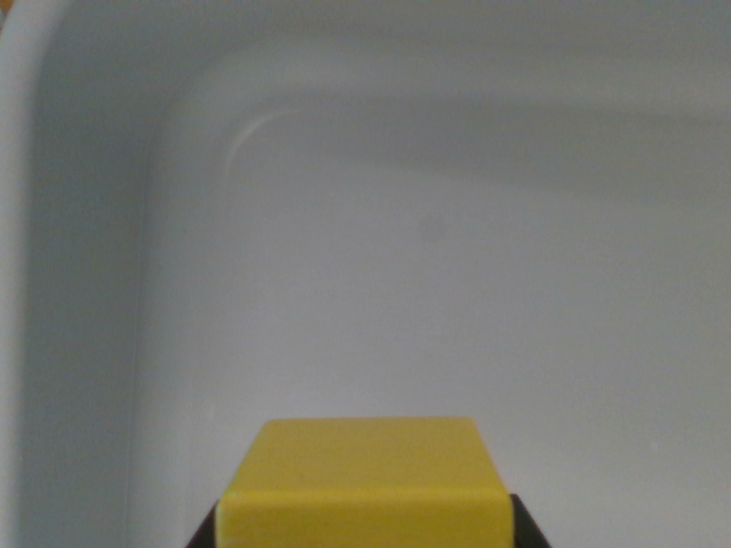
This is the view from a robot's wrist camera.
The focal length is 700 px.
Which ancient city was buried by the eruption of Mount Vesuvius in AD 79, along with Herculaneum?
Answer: Pompeii was buried by that eruption along with Herculaneum.
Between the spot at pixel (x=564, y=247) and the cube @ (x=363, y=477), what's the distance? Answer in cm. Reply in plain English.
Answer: Straight line: 27.8 cm.
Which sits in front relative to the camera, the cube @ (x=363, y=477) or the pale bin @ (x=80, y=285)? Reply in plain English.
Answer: I'd say the cube.
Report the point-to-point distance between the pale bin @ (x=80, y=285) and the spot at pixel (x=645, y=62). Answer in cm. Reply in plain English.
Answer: Estimated: 29.3 cm.
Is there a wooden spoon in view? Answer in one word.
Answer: No
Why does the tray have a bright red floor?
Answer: The tray's floor is not red; it is a pale grey.
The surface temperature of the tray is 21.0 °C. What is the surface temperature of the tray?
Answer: The tray's surface temperature is 21.0 °C.
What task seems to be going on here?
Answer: Picking or placing a block
